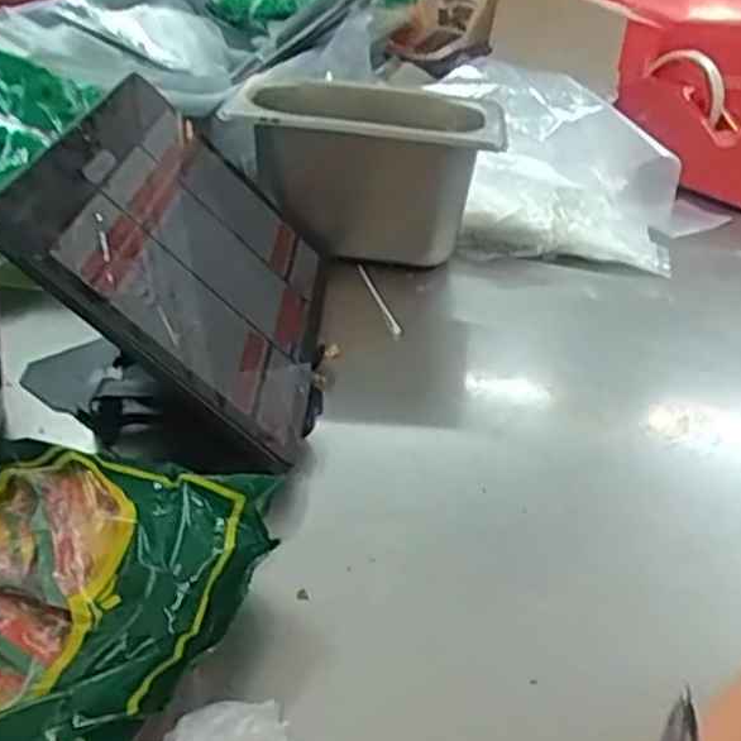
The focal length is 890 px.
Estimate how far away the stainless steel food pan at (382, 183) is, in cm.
62.3
